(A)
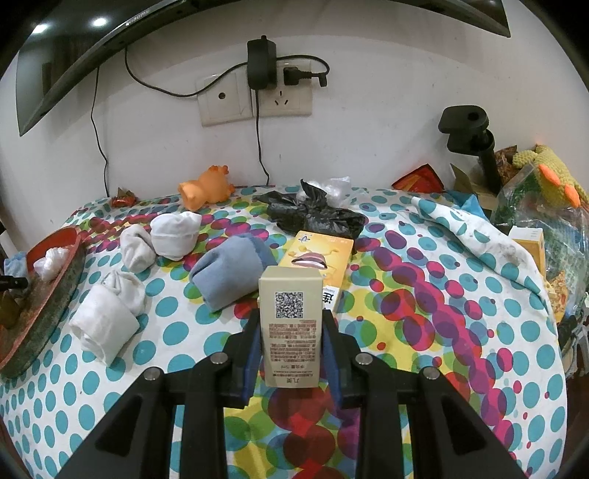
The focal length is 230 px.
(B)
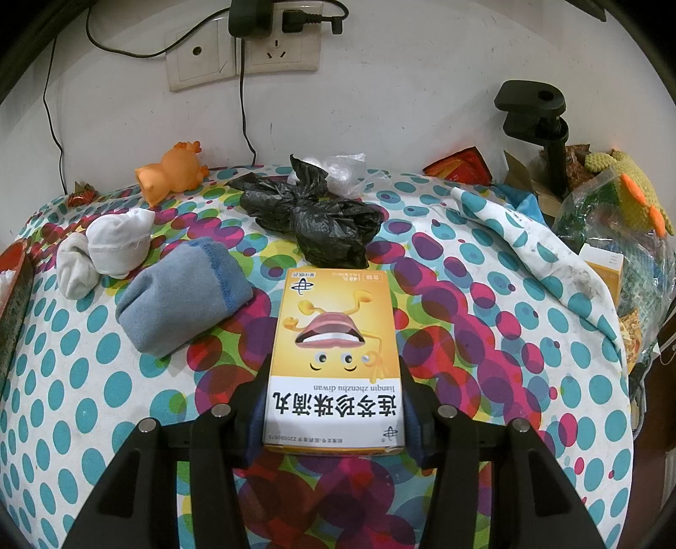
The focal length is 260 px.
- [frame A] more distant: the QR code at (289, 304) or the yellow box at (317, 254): The yellow box.
